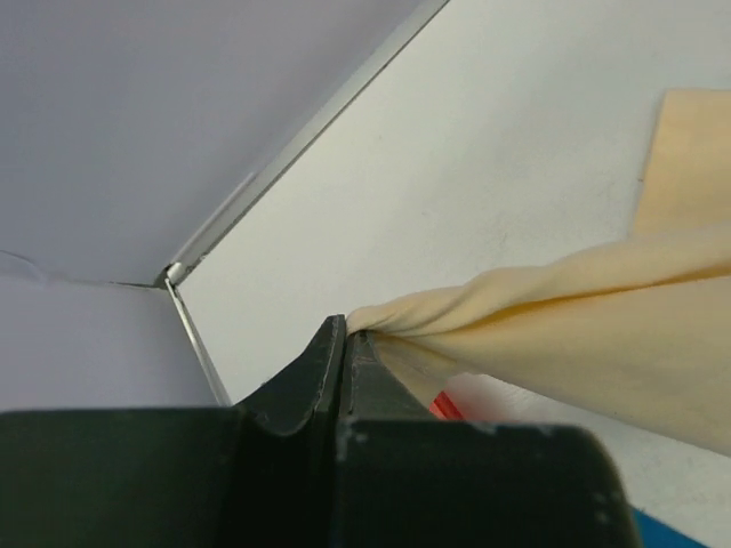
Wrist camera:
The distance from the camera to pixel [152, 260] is 57.3 cm.
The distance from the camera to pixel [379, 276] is 43.4 cm.
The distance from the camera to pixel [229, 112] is 44.5 cm.
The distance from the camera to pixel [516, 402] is 36.2 cm.
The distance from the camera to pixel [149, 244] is 54.4 cm.
